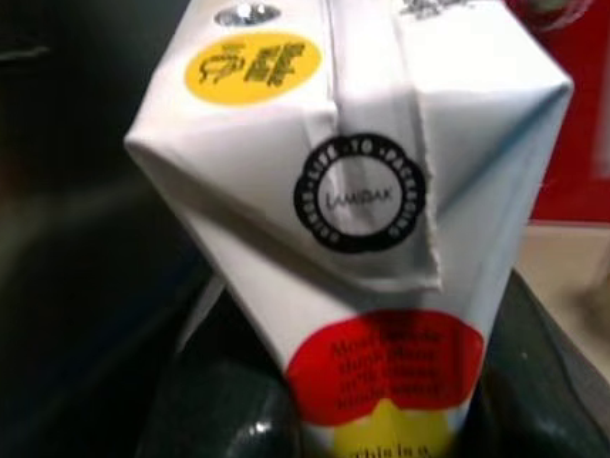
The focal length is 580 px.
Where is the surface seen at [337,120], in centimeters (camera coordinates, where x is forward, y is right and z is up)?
(5.3, 0.3, 1.0)

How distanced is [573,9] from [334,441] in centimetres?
51.2

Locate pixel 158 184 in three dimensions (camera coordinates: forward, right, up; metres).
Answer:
(0.056, -0.014, 0.004)

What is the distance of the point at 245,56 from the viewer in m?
0.06

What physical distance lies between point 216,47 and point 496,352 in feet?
0.15

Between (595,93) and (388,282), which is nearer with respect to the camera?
(388,282)

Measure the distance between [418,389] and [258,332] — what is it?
0.057 feet

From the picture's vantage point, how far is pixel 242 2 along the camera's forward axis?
0.07 metres

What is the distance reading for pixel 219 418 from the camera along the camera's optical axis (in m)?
0.06

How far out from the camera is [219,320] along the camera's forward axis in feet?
0.21

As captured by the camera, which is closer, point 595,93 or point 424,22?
point 424,22

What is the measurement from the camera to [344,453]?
0.208 feet

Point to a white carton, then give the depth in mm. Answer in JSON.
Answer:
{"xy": [354, 208], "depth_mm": 55}

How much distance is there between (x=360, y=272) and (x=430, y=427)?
0.02 m

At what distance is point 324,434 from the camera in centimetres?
6.2

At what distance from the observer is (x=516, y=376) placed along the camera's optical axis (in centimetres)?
5.9

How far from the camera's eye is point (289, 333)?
0.06 meters
